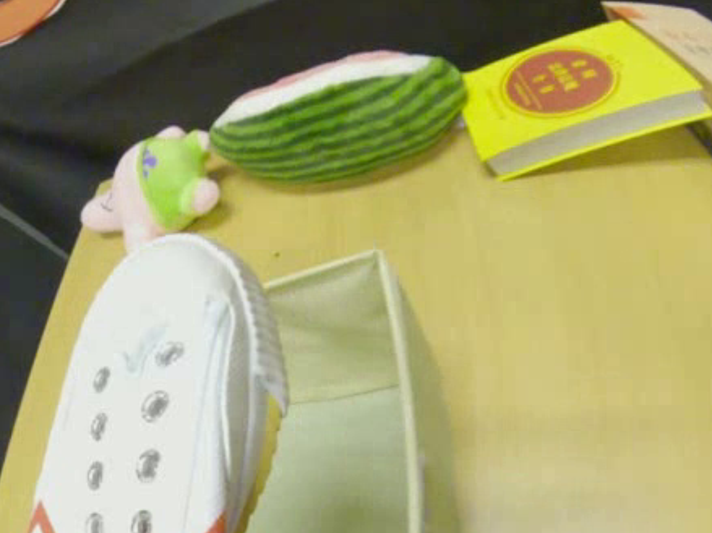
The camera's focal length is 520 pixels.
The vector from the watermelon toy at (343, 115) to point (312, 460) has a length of 14.8 inches.
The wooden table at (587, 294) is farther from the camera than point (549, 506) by 3.8 inches.
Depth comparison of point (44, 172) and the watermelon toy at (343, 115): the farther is point (44, 172).
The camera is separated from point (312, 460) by 15.9 inches.
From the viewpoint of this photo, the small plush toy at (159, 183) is 22.7 inches away.
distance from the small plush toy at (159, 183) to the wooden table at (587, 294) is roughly 18.4 inches
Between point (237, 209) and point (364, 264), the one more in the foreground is point (364, 264).
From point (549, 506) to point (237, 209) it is 20.1 inches.
